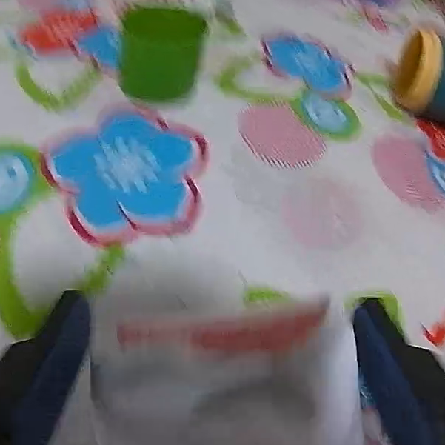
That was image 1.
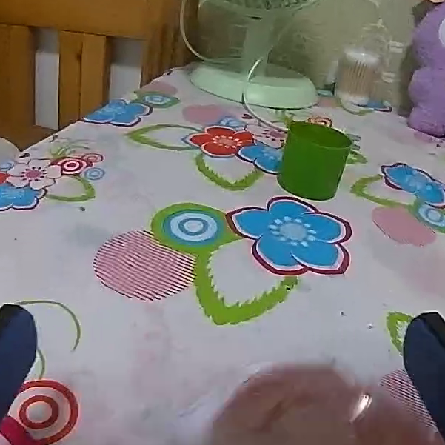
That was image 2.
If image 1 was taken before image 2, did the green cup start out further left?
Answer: yes
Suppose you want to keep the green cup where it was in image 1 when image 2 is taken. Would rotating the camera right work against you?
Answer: no
